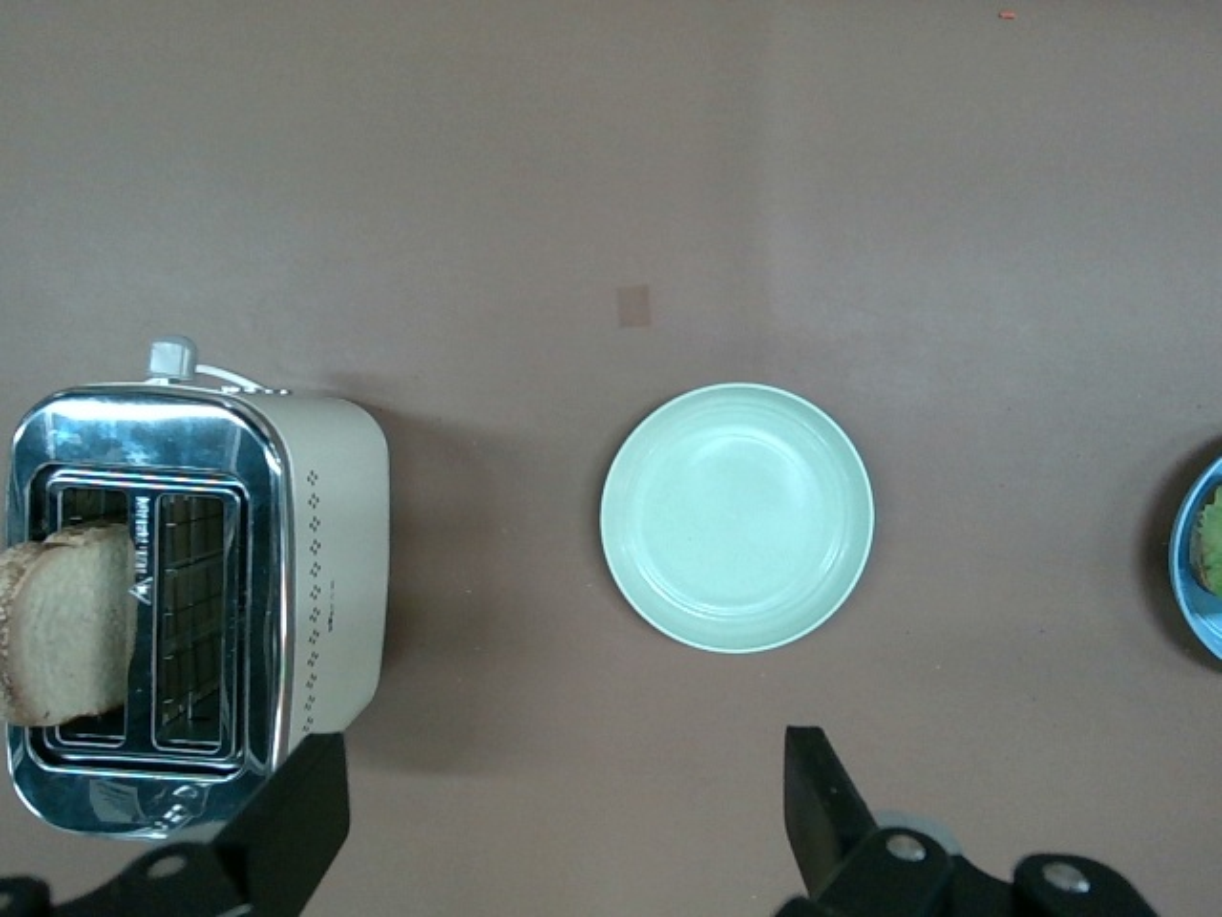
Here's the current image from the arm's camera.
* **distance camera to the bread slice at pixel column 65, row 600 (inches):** 14.6
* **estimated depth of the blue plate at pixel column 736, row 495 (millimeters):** 554
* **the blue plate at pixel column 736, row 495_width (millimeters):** 199
